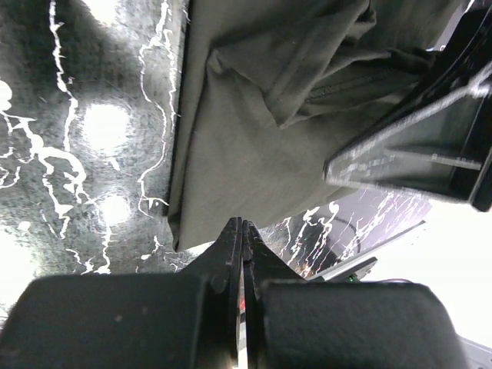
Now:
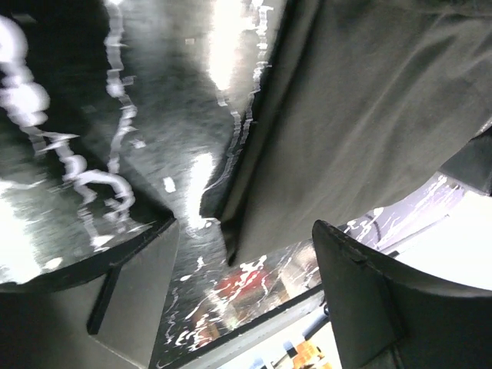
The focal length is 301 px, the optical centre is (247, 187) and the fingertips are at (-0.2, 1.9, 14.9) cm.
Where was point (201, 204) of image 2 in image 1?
[144, 183]
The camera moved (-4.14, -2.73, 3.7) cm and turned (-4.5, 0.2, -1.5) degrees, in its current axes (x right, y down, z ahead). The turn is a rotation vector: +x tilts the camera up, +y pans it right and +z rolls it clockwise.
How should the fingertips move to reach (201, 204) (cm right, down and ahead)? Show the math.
Same point in image 1: (144, 183)
Lens distortion: small
With the camera's turn undone = (144, 183) rotated by (4.5, -0.2, 1.5) degrees = (143, 157)
Parallax in x = 143 - 201 = -58 px
Pixels from centre = 143 - 247 = -104 px
Depth = (focal length * move right - pixels from centre * move ahead) / parallax = (301 * (-4.14) - (-104) * 3.7) / (-58) = (-1246.14 - (-384.8)) / (-58) = -861.34 / (-58) = 14.9 cm
Right of the camera = (x - centre x) * depth / focal length = (201 - 247) * 14.9 / 301 = -2.3 cm
Down from the camera = (y - centre y) * depth / focal length = (204 - 187) * 14.9 / 301 = 0.8 cm
Offset = (right, down, depth) - fingertips = (-2.3, 0.8, 14.9) - (-0.2, 1.9, 14.9) = (-2.1, -1.1, 0.0) cm
Would closing now pinch that exact spot? maybe
